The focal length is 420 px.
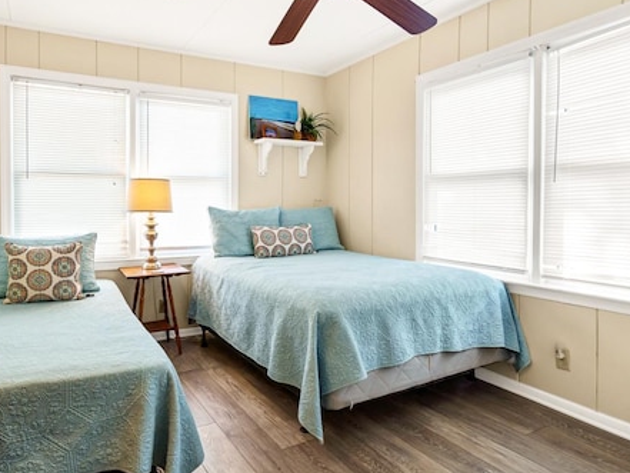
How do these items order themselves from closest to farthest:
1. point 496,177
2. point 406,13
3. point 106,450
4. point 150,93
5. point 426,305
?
point 106,450 < point 406,13 < point 426,305 < point 496,177 < point 150,93

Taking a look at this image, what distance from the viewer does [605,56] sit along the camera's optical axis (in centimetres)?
239

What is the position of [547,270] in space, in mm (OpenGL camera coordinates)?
(1394, -201, -2702)

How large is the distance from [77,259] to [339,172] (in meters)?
2.59

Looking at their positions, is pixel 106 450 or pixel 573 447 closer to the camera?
pixel 106 450

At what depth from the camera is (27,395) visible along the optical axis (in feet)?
4.61

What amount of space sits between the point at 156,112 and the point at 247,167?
0.97 metres

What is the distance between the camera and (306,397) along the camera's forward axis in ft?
6.77

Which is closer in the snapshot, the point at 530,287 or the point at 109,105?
the point at 530,287

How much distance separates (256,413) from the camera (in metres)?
2.41

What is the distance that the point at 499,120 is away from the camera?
291cm

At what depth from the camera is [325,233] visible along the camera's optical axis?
13.3ft

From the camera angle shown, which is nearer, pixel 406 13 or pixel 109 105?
pixel 406 13

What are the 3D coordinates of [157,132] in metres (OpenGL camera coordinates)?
(-1.39, 0.92, -3.55)

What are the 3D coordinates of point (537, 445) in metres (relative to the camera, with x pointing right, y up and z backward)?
(1.09, -1.02, -2.24)

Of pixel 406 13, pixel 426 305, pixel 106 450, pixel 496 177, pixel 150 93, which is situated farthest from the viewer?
pixel 150 93

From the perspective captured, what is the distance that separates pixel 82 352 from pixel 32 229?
194 cm

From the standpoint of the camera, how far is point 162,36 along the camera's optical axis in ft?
10.7

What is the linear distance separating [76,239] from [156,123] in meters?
1.26

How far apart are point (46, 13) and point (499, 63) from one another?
10.3 feet

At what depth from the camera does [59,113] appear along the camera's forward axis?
3126mm

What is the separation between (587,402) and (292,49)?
3.30 m

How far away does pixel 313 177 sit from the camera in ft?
14.5
